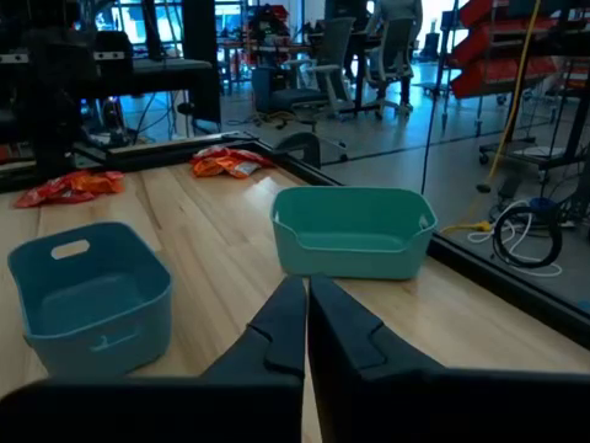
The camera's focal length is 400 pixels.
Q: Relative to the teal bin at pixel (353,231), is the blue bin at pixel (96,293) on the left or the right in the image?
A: left
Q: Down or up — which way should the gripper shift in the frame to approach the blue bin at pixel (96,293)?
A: down
